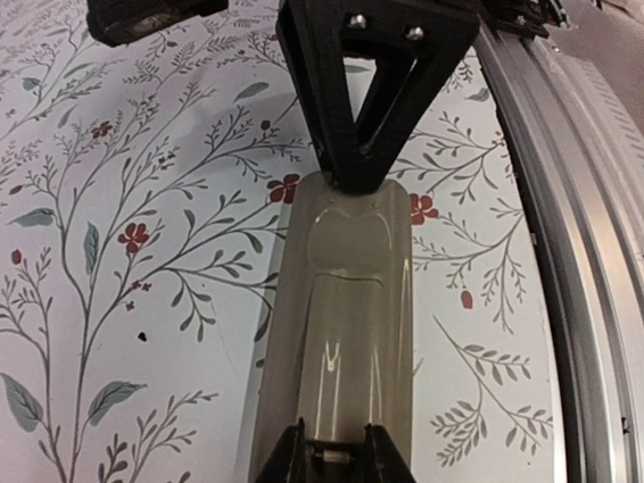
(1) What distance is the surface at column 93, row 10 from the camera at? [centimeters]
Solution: 10.3cm.
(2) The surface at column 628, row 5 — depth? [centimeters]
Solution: 49.7cm.
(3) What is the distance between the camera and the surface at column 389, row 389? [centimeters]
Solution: 11.0cm.
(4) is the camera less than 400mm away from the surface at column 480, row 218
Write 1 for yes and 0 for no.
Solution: 1
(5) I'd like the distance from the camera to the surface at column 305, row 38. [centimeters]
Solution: 11.7cm.
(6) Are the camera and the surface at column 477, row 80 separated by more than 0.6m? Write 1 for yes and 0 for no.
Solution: 0
